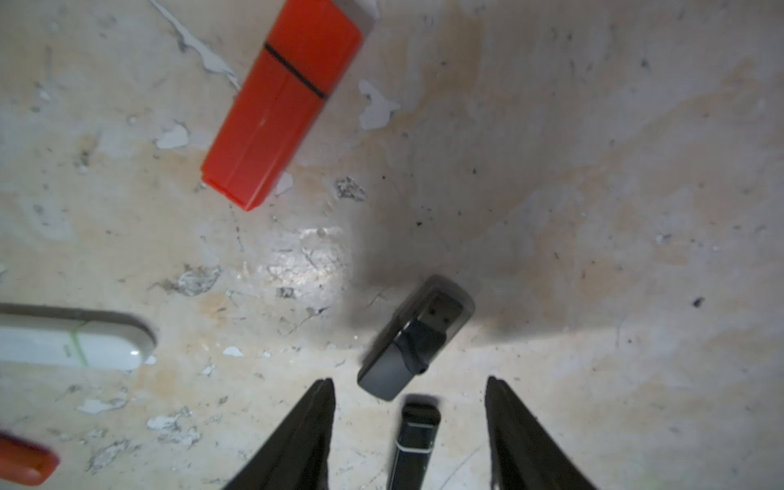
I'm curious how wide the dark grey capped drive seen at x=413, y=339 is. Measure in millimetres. 21 mm
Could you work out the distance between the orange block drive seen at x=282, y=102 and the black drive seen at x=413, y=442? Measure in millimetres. 131 mm
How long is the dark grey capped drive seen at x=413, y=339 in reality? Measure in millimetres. 55 mm
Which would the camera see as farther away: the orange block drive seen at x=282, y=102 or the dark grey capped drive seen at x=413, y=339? the dark grey capped drive
